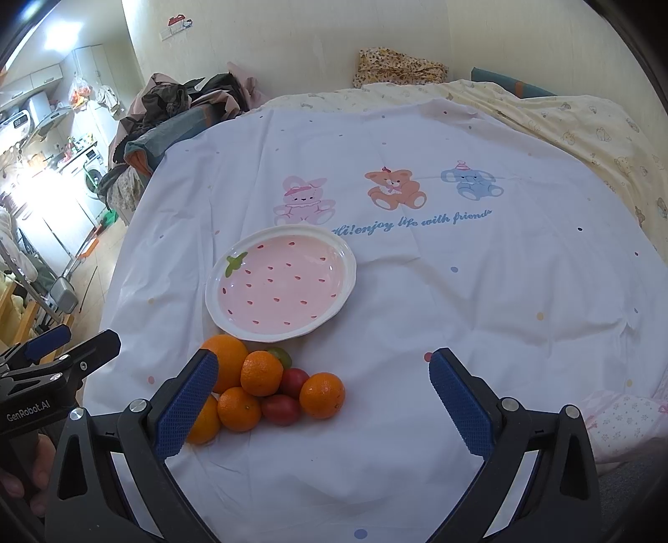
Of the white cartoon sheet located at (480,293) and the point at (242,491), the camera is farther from the white cartoon sheet located at (480,293).
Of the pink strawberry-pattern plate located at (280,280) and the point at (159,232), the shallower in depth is the pink strawberry-pattern plate located at (280,280).
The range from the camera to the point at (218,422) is 0.21 m.
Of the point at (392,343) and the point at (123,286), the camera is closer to the point at (392,343).
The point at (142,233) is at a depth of 0.44 m.
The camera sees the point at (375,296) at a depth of 0.30 m.
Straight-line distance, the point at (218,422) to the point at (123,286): 0.32 m.
